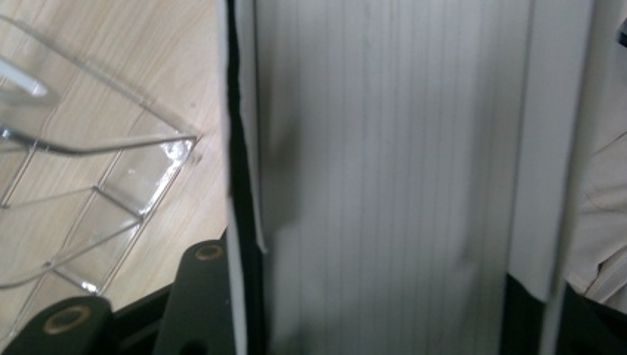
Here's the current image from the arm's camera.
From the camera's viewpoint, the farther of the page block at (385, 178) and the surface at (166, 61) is the surface at (166, 61).
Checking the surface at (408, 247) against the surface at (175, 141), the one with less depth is the surface at (408, 247).
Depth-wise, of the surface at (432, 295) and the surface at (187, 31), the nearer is the surface at (432, 295).
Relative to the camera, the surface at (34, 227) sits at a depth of 26 cm.
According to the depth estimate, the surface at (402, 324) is 6 cm from the camera.
